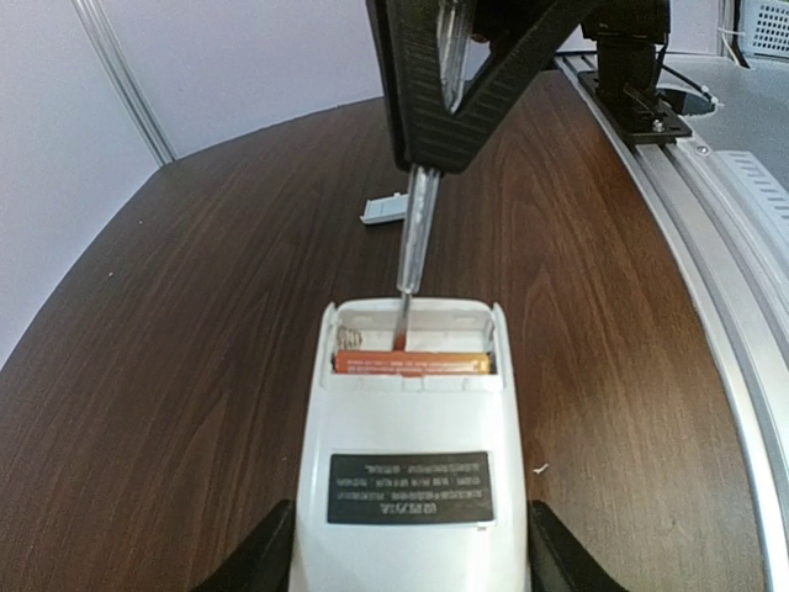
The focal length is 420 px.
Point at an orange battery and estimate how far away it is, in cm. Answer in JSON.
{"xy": [413, 363], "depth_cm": 11.1}
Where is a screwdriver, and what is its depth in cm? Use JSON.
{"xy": [416, 241], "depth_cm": 11.2}
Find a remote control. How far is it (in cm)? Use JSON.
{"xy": [413, 432], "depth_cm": 9.5}
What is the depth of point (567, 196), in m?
0.276
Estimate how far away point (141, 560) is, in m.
0.164
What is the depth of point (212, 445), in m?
0.207
